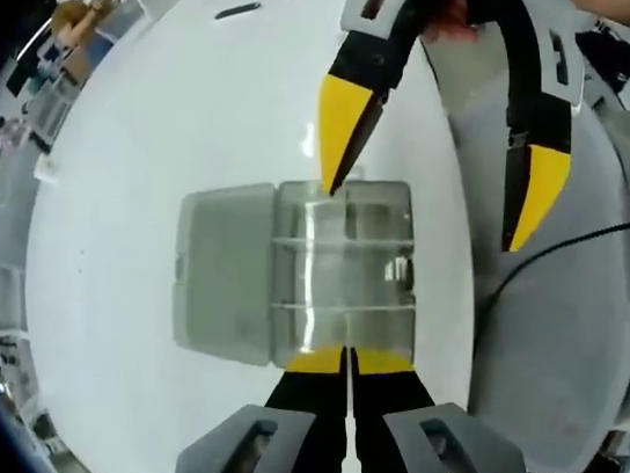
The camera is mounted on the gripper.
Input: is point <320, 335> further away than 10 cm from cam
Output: Yes.
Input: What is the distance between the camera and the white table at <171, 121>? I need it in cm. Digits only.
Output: 31.6
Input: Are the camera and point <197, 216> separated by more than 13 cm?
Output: Yes.
